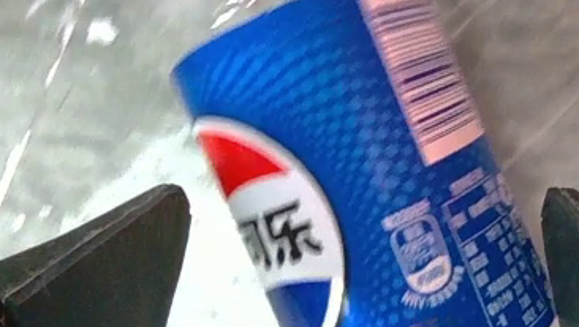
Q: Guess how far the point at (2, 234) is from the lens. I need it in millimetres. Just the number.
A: 214
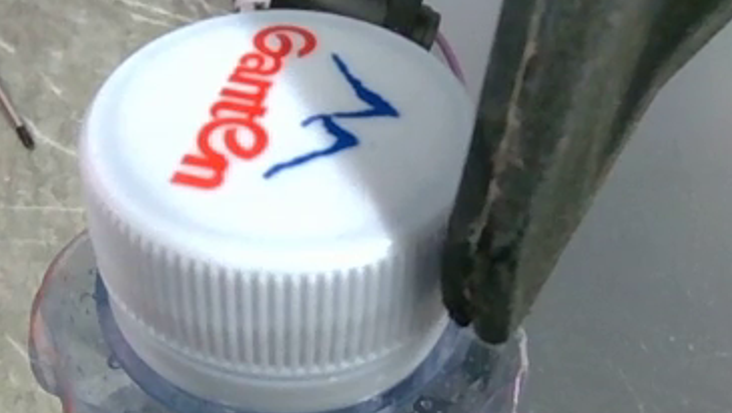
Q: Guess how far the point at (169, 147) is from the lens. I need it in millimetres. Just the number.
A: 61
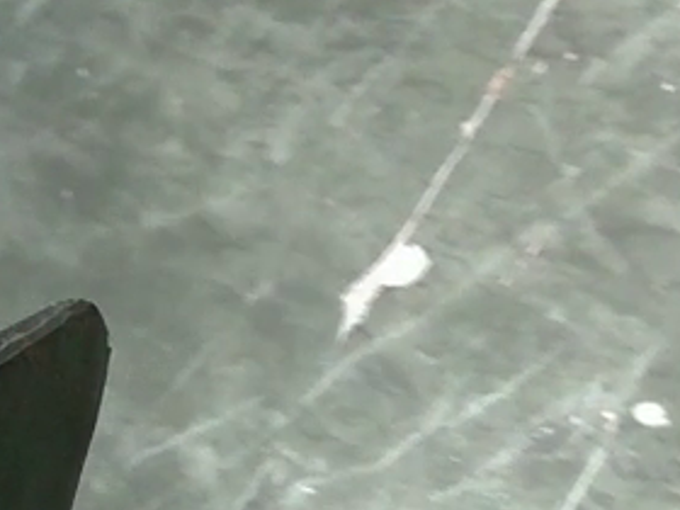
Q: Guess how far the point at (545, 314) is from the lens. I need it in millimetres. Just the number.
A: 263
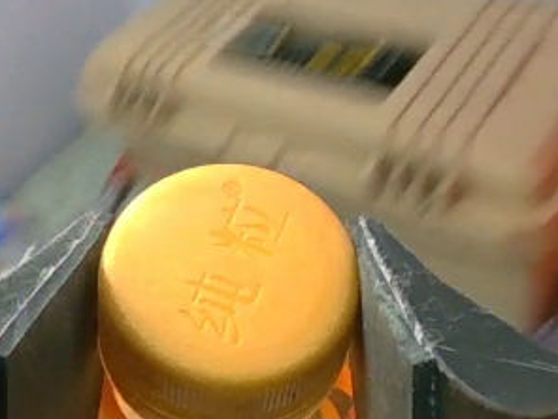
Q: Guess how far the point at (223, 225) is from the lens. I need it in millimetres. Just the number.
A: 126
